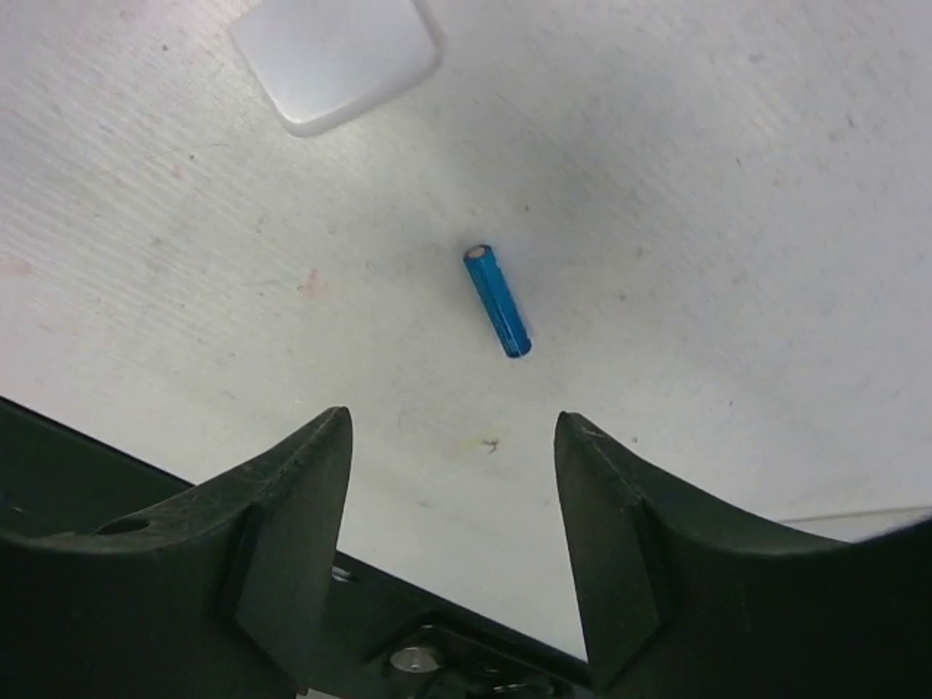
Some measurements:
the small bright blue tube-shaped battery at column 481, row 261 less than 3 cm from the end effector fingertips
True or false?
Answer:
false
